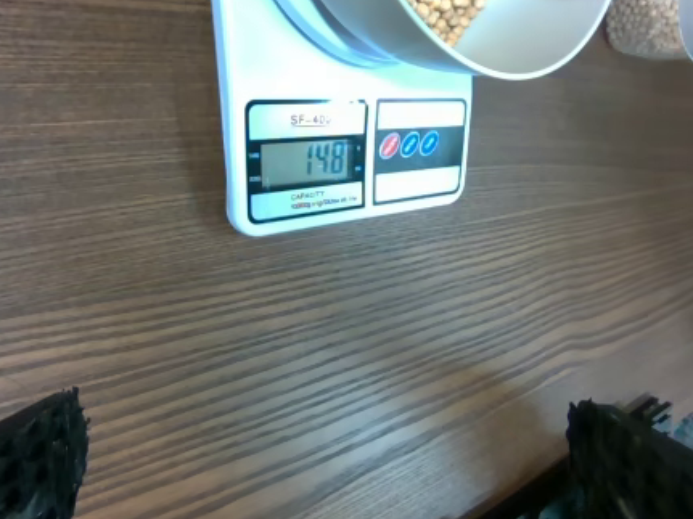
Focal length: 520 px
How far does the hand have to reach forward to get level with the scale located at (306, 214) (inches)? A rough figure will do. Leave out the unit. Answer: 6
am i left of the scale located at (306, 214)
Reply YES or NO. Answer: NO
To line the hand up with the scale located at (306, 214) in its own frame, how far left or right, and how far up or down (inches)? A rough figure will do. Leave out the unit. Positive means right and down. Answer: -1, 1
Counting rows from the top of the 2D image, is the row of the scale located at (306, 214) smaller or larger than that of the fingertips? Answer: smaller
